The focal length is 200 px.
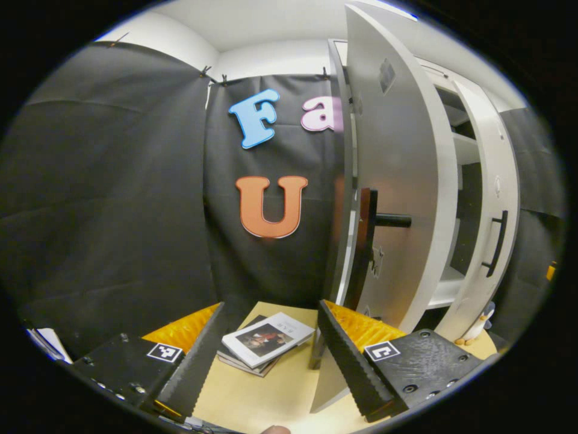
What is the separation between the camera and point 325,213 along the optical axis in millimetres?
875

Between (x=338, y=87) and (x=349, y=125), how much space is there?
0.109m

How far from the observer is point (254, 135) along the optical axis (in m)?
0.819

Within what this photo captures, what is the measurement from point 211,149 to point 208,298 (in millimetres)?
837

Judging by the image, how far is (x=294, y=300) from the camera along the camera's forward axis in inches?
38.10

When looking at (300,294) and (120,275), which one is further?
(300,294)

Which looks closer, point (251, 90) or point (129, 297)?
point (129, 297)

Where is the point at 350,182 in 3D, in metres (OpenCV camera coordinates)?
(0.104, -0.065, 0.311)

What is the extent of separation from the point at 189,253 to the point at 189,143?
0.545 m

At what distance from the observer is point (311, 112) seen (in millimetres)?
784

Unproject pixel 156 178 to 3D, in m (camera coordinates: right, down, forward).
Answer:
(-0.475, -0.165, 0.566)

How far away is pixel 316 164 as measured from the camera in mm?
831

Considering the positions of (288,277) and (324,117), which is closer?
(324,117)

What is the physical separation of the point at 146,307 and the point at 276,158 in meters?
0.905

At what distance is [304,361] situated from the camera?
45.1 centimetres

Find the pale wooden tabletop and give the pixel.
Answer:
[277, 392]

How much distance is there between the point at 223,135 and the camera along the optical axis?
2.678ft

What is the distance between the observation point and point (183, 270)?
2.324 feet
